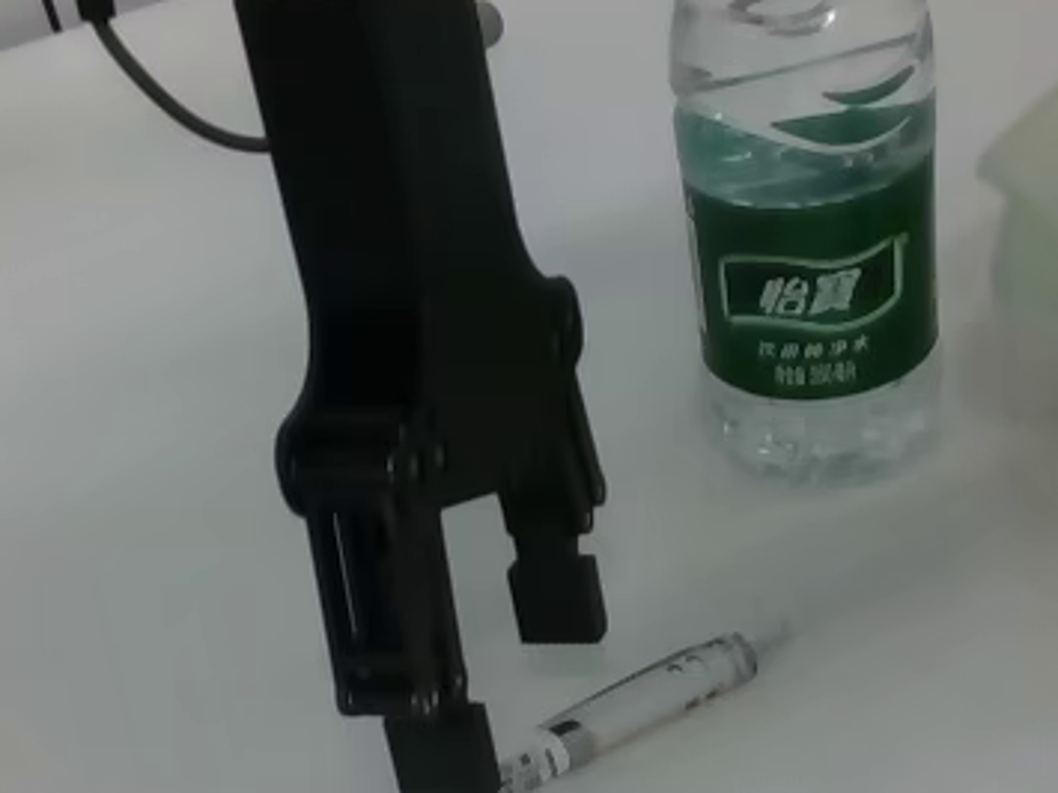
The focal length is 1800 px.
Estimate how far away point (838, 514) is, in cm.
45.2
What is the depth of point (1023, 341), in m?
0.498
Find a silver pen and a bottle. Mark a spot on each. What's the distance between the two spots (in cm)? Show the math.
Silver pen: at (716, 669), depth ≈ 40.3 cm
Bottle: at (800, 16), depth ≈ 39.4 cm
Gap in the image plane ≈ 14.4 cm
Depth gap = 40.3 − 39.4 = 0.9 cm
Straight-line distance = √(gap in the image plane² + depth gap²) = √(14.4² + 0.9²) = 14.4 cm
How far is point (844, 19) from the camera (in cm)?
39.4
